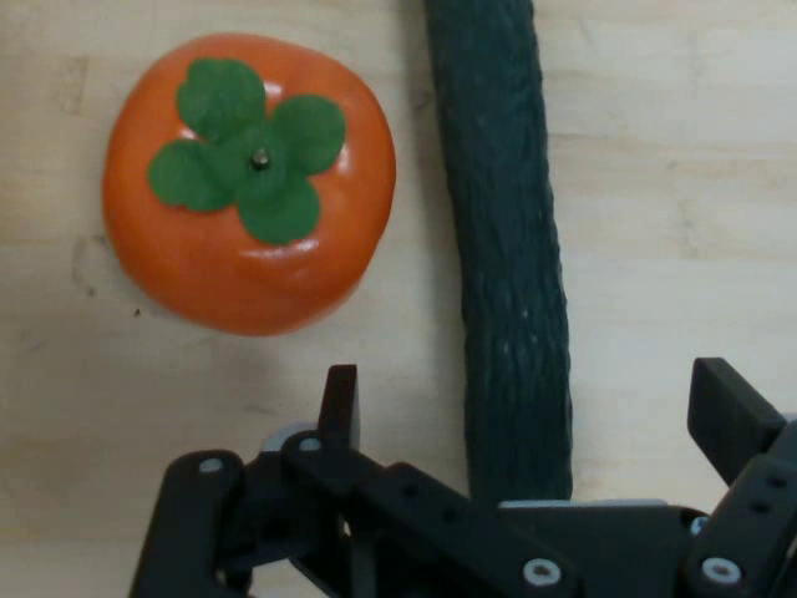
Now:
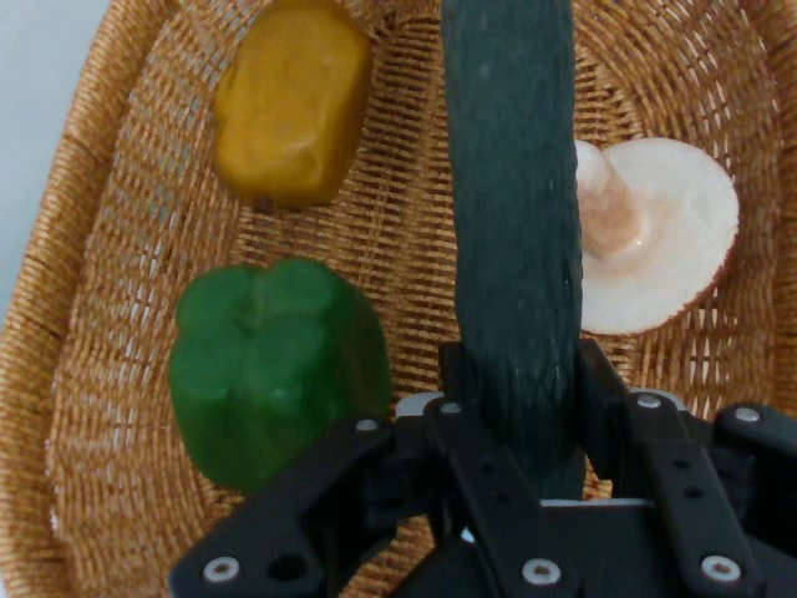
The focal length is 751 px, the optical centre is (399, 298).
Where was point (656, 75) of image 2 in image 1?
out of view
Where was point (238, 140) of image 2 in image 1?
out of view
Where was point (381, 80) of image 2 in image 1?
out of view
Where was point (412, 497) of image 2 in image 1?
moved
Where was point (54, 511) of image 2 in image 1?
out of view
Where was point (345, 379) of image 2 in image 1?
out of view
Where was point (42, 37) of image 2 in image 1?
out of view
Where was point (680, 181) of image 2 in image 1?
out of view
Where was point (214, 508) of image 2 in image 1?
out of view
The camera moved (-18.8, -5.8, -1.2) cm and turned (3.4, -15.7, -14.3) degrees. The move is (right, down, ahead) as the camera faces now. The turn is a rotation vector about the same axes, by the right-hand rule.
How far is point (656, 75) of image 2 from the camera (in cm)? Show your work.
Same point in image 1: out of view, so can't triangulate
Depth by eye ≈ 31.3 cm
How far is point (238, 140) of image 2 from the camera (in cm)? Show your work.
Same point in image 1: out of view, so can't triangulate
Depth by eye ≈ 28.6 cm
